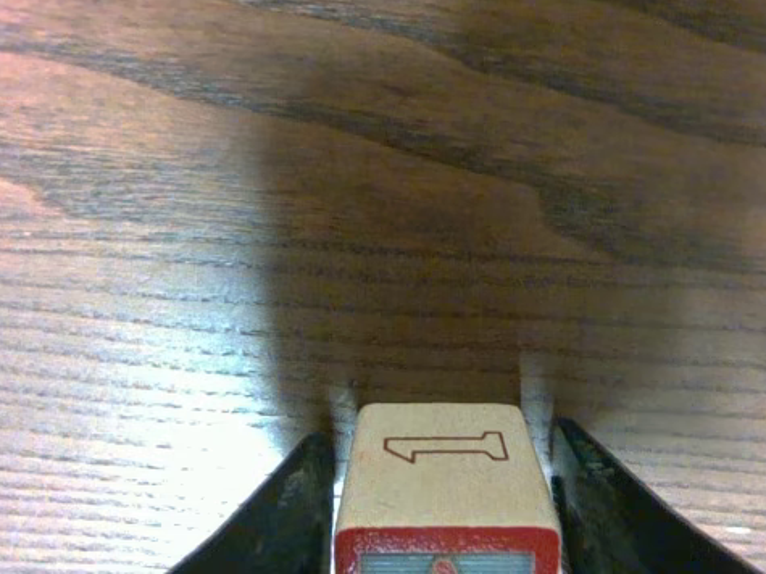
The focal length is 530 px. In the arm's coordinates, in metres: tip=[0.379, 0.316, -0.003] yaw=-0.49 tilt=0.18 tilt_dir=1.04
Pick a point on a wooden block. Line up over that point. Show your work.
Wooden block: at (441, 479)
Spot straight below the gripper: (425, 472)
Offset right in the picture ~ 0.003 m
Offset up in the picture ~ 0.009 m
Picture right, in the arm's axes = (cos(yaw), sin(yaw)) = (cos(-0.49), sin(-0.49)) = (0.882, -0.471)
Picture up, in the arm's axes = (-sin(yaw), cos(yaw)) = (0.471, 0.882)
Move = offset right * picture right + offset up * picture up = 0.003 * (0.882, -0.471) + 0.009 * (0.471, 0.882) = (0.007, 0.007) m
New position = tip + move = (0.379, 0.316) + (0.007, 0.007) = (0.386, 0.323) m
Length of the move = sqrt(0.007**2 + 0.007**2) = 0.010 m
Lined up to begin with (within 0.02 m)? 0.010 < 0.02, so yes
